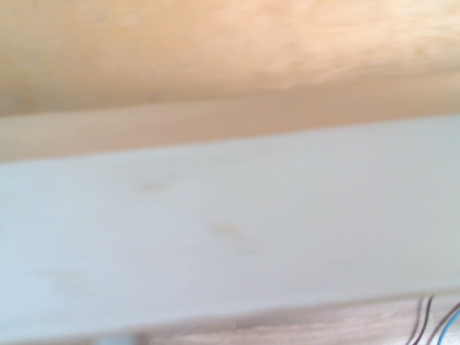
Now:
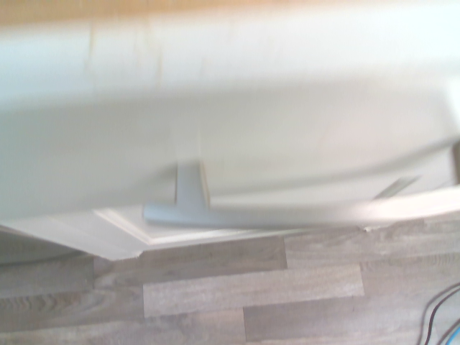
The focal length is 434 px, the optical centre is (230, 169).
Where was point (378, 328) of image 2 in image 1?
[374, 310]
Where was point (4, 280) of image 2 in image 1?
out of view
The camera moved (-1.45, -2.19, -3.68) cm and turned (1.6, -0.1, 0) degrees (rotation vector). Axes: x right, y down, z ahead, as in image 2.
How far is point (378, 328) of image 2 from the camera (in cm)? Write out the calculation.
Same point in image 1: (374, 310)
Lens distortion: small
With the camera's turn undone = (374, 310) rotated by (-1.6, 0.1, 0) degrees = (376, 324)
Parallax in y = 324 - 328 = -4 px, too small to triangulate
Depth by eye ≈ 86.0 cm
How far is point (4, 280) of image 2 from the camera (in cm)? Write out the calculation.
Same point in image 1: out of view, so can't triangulate
Depth by eye ≈ 87.7 cm
